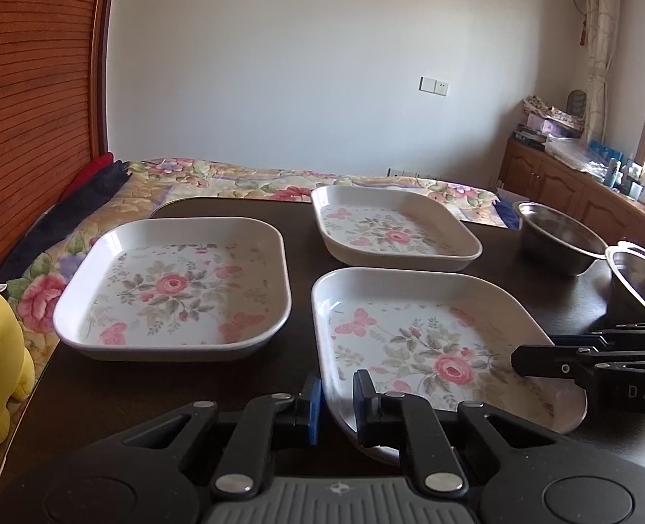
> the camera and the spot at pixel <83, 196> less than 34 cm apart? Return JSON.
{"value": false}
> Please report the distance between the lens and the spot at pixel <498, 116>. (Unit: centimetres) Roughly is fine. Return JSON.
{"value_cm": 199}
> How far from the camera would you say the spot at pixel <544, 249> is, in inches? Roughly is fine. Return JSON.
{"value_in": 13}
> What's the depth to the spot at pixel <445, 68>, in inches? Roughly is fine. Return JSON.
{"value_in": 72}
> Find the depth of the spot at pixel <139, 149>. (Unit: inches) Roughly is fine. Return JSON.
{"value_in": 76}
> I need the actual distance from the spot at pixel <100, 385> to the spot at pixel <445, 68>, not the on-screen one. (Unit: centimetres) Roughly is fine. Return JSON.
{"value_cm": 226}
